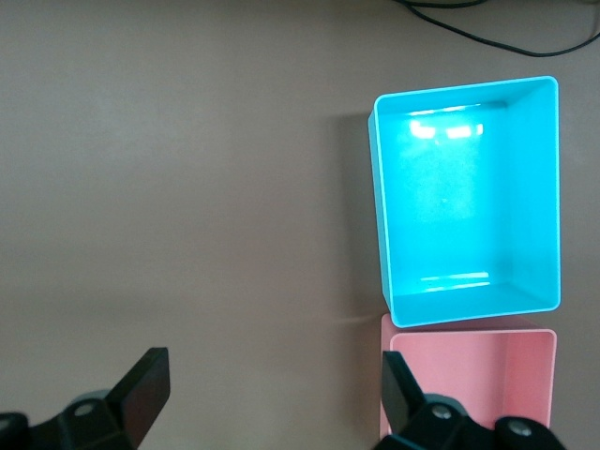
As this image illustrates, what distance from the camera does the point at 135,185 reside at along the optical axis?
0.580 m

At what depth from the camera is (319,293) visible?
0.607 meters

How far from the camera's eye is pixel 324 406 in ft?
2.083

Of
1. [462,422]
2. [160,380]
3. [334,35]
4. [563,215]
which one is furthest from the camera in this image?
[563,215]

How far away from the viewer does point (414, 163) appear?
1.905 ft

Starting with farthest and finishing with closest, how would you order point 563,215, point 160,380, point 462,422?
point 563,215 > point 160,380 > point 462,422

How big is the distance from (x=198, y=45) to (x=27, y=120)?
0.965 ft

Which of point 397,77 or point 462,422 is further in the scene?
point 397,77

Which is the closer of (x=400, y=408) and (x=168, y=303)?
(x=400, y=408)

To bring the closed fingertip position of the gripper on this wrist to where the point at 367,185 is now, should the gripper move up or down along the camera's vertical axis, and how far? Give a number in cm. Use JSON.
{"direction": "up", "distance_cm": 12.6}

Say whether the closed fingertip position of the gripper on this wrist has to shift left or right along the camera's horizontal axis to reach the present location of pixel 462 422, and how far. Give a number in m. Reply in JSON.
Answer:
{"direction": "right", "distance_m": 0.056}

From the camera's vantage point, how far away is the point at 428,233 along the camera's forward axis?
59.7 centimetres

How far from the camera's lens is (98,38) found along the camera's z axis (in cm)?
54.8

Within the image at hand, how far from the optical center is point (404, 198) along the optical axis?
23.17 inches

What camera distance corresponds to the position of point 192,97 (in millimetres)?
562

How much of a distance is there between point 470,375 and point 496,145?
39.3 cm

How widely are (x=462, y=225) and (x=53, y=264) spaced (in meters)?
0.679

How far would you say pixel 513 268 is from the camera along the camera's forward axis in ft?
1.959

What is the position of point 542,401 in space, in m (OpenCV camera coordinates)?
(0.366, 0.268, 0.548)

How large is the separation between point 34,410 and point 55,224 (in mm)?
336

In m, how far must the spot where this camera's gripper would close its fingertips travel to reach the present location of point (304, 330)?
0.467

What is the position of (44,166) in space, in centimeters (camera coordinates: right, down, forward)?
(-41.2, -9.6, 57.4)

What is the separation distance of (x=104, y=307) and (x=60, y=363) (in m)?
0.132

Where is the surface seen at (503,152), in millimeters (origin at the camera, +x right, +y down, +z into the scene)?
(324, -119, 578)

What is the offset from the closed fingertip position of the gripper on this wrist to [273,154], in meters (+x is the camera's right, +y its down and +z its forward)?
(-0.035, -0.174, 0.411)

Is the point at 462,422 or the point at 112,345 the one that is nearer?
the point at 462,422

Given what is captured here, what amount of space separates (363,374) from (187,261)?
35.8 cm
